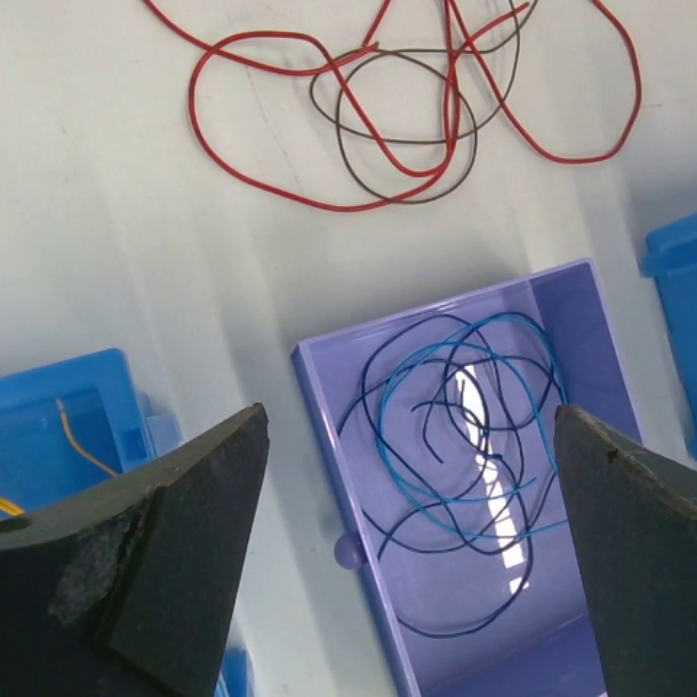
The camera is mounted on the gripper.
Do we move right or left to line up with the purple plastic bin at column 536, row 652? right
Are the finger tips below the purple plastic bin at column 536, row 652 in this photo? no
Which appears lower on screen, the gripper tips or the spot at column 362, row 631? the spot at column 362, row 631
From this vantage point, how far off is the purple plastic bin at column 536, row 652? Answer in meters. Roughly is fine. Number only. 0.35
